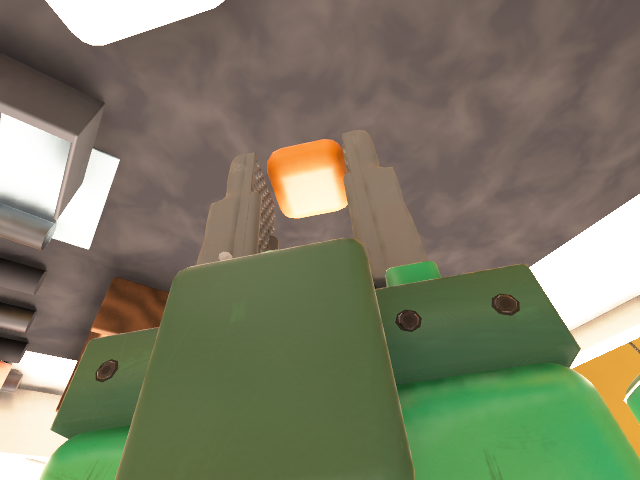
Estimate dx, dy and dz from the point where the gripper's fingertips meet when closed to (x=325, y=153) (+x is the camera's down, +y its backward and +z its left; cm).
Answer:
(-0.7, 0.3, -0.8)

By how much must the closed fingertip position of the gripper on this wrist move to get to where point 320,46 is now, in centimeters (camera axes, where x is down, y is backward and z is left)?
(-10.2, -9.4, -0.6)

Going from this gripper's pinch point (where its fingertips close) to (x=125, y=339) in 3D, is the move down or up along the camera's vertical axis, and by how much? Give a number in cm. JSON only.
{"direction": "down", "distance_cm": 5.1}

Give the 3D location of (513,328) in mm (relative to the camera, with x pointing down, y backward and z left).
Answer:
(15, -64, -34)

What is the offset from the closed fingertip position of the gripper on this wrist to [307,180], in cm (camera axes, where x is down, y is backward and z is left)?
(0.4, -0.2, -0.1)

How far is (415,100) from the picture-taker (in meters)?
0.280

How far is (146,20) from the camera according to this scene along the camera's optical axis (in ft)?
0.623

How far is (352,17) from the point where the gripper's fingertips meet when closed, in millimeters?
145

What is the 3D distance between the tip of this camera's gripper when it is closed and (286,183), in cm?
1.0

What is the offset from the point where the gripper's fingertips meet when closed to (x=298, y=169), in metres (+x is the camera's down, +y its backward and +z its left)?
(0.000, 0.001, 0.003)

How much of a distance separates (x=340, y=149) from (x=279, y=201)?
36mm

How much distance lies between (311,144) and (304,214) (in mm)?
33

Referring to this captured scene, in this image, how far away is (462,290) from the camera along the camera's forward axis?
0.071 m

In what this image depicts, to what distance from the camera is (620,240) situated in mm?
427

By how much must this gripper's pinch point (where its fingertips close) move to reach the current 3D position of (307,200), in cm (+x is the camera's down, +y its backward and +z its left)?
(1.1, -0.9, 0.0)

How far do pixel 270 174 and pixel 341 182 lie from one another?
0.031 m

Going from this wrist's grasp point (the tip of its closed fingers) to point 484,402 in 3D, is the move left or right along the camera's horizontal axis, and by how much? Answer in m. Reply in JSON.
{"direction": "right", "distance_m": 0.031}

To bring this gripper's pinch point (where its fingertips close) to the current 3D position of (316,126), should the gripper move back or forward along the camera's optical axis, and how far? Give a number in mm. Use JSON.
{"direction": "forward", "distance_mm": 134}

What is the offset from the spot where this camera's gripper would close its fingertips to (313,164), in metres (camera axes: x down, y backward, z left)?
(-0.002, 0.002, -0.003)

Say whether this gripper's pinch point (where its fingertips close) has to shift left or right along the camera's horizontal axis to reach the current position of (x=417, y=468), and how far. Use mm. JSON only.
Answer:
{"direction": "right", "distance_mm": 20}
